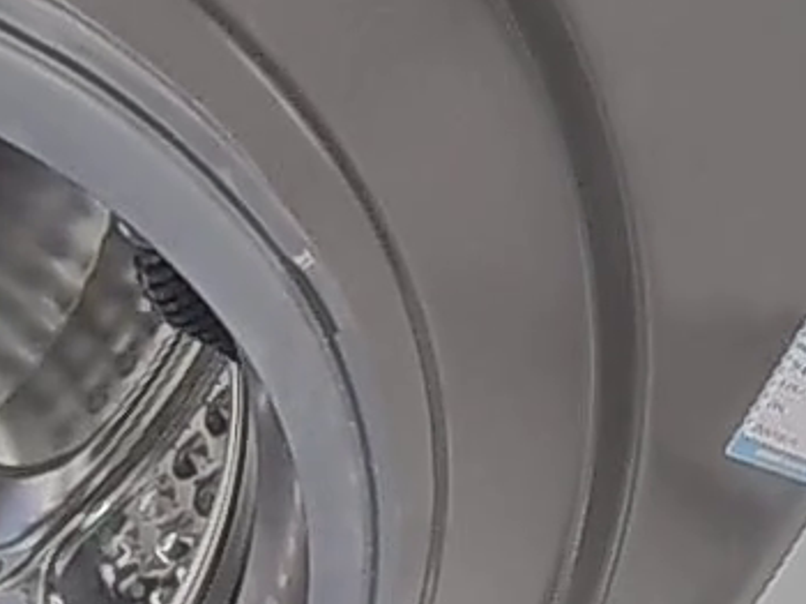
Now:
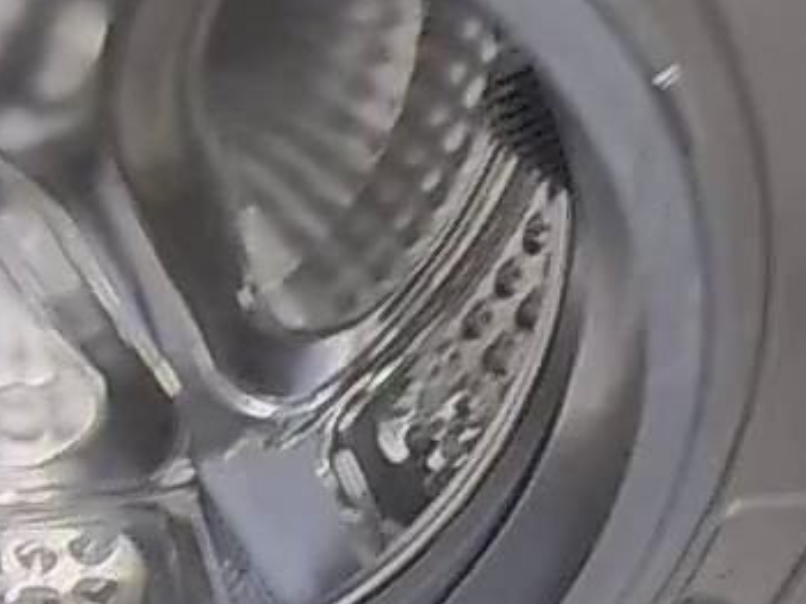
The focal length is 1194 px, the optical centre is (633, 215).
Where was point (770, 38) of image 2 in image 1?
[422, 208]
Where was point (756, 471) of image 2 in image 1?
out of view
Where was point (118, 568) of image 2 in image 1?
out of view
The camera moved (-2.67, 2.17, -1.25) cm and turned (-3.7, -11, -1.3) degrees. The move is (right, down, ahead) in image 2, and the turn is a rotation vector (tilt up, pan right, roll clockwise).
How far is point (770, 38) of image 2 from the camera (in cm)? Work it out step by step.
In image 1: (422, 208)
Lens distortion: small
Corrected for the turn = (422, 208) rotated by (3.7, 11, 1.3) degrees = (654, 129)
Parallax in x = 654 - 770 = -116 px
Pixels from centre = 654 - 633 = 21 px
Depth = (focal length * move right - pixels from centre * move ahead) / parallax = (1194 * (-2.67) - 21 * (-1.25)) / (-116) = (-3187.98 - (-26.25)) / (-116) = -3161.73 / (-116) = 27.3 cm
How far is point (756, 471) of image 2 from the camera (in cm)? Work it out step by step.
In image 1: out of view, so can't triangulate
Depth by eye ~ 33.4 cm
